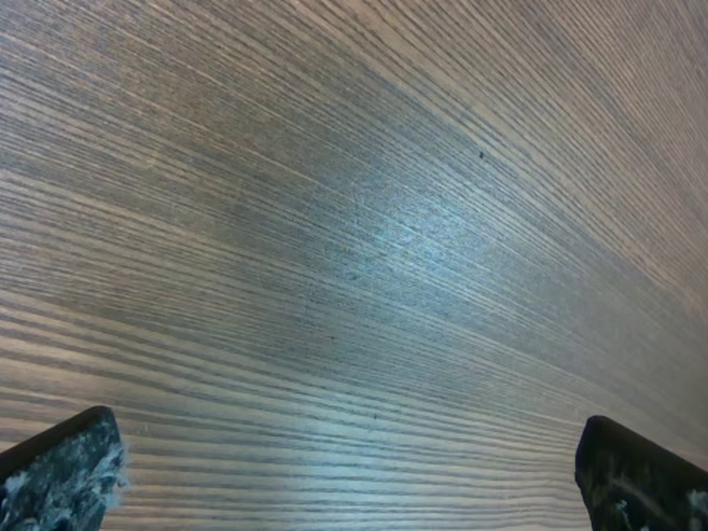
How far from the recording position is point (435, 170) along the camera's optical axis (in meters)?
0.204

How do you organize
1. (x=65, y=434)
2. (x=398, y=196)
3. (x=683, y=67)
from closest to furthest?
(x=65, y=434)
(x=398, y=196)
(x=683, y=67)

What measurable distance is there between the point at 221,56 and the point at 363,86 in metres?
0.051

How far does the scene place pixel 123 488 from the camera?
7.70 inches

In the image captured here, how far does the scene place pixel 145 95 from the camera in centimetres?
14.3

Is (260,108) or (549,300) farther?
(549,300)

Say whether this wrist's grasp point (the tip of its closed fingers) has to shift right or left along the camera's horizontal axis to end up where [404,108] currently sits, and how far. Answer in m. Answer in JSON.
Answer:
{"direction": "right", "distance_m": 0.021}

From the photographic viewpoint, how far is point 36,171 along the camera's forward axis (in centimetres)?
13.7

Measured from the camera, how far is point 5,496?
0.065 meters

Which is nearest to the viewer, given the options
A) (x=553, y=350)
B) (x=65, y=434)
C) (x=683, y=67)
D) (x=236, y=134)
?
(x=65, y=434)

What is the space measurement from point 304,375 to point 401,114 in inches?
4.71

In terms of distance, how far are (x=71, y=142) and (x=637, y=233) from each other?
0.304m

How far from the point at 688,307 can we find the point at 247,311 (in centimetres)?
35.7

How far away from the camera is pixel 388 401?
251 mm

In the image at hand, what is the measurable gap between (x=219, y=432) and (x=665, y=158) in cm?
28.6

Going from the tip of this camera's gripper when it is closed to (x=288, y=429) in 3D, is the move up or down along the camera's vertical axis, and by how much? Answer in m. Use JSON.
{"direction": "down", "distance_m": 0.044}

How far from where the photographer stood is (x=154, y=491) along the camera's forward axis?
0.204 meters

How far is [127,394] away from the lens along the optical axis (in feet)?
0.589

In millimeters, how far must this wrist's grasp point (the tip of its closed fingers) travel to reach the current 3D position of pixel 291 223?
103

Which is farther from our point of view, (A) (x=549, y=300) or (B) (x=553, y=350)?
(B) (x=553, y=350)

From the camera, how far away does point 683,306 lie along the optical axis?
36.8 centimetres

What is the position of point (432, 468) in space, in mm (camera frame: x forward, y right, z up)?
(295, 49, -126)

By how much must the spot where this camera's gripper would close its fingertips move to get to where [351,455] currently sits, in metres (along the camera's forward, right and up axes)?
(0.159, 0.000, -0.067)

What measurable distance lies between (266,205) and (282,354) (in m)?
0.067

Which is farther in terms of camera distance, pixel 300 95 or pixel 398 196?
pixel 398 196

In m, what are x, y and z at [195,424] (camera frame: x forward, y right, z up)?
(0.199, -0.066, -0.066)

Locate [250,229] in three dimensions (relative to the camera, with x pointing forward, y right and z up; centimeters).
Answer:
(17.6, -3.8, 1.3)
